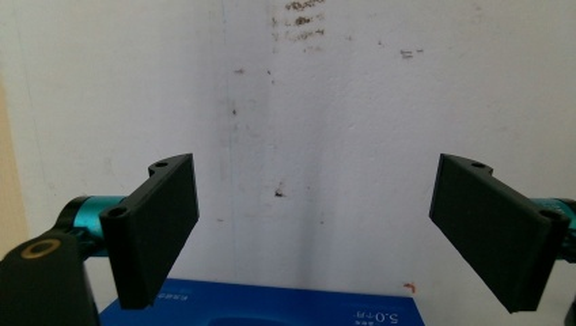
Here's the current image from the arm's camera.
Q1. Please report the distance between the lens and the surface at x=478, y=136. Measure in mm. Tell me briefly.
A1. Maybe 219 millimeters.

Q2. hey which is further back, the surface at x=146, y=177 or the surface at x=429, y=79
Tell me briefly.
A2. The surface at x=146, y=177, it's more distant.

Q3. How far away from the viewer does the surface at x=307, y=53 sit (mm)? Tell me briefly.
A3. About 222 millimeters.

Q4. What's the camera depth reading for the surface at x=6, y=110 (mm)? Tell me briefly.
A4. About 260 millimeters from the camera.

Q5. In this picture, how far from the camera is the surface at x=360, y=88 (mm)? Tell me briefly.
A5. About 223 millimeters.

